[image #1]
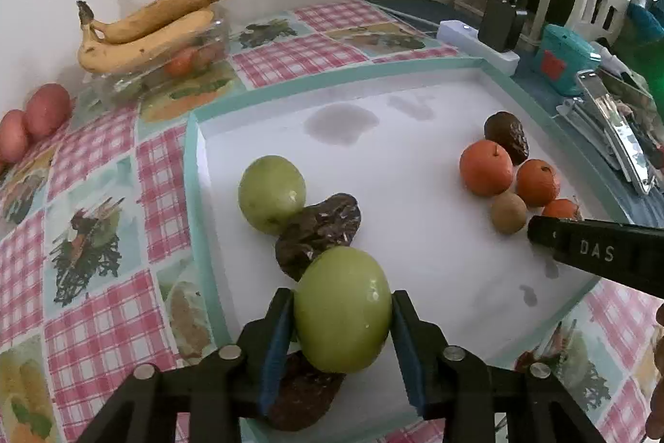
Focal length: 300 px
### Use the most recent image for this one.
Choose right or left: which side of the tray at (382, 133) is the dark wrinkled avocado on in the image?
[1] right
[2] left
[1]

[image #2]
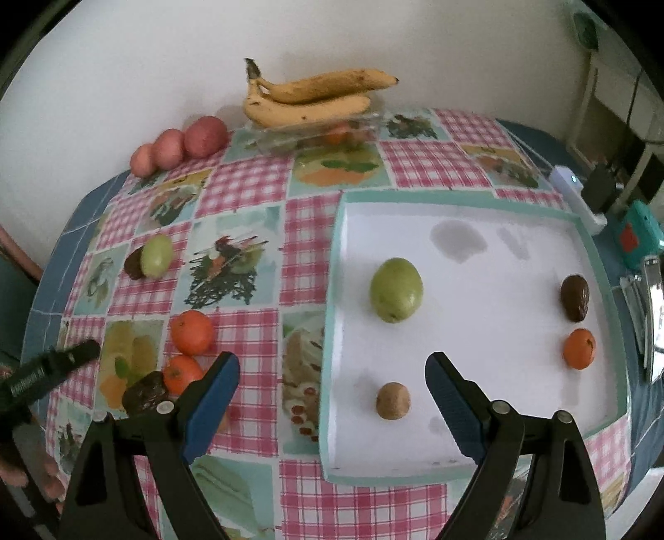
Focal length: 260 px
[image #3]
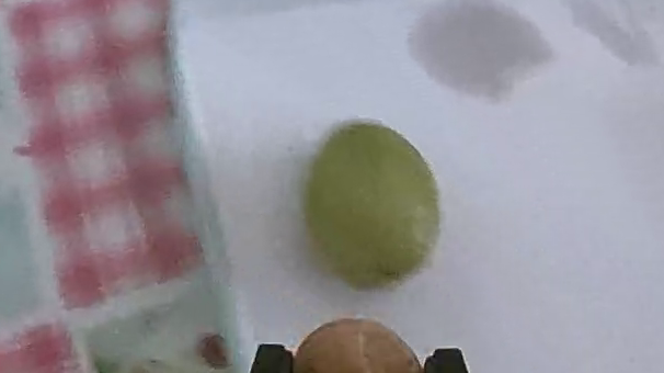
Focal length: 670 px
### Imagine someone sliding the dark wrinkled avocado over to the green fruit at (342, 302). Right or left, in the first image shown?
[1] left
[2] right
[1]

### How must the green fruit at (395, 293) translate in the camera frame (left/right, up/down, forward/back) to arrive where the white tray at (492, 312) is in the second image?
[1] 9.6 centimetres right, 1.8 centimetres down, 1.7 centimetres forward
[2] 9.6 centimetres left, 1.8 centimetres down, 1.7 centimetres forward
[1]

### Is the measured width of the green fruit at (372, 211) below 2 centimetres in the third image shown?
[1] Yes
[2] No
[2]

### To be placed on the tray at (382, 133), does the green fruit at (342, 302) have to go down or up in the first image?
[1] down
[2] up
[2]

